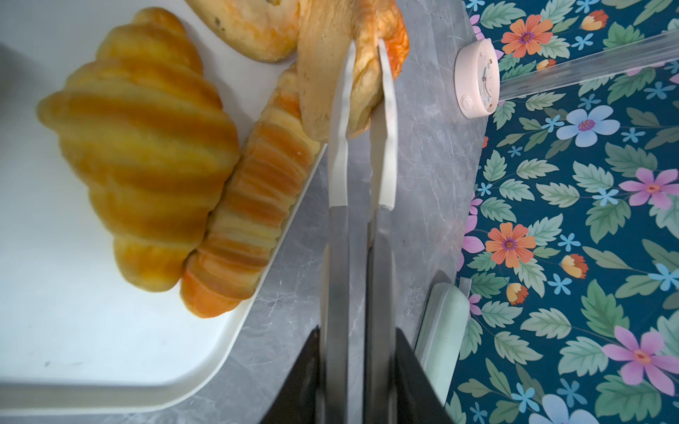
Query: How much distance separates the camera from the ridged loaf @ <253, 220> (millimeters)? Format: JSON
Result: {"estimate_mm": 164}
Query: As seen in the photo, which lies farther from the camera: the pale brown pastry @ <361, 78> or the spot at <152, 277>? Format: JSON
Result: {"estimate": "spot at <152, 277>"}
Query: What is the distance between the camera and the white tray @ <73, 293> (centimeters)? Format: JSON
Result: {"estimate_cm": 13.0}
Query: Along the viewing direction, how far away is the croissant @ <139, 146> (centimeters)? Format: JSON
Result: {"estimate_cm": 11.0}
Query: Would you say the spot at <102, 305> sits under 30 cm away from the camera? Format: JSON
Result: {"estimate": true}
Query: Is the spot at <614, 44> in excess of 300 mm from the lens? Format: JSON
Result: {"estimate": true}
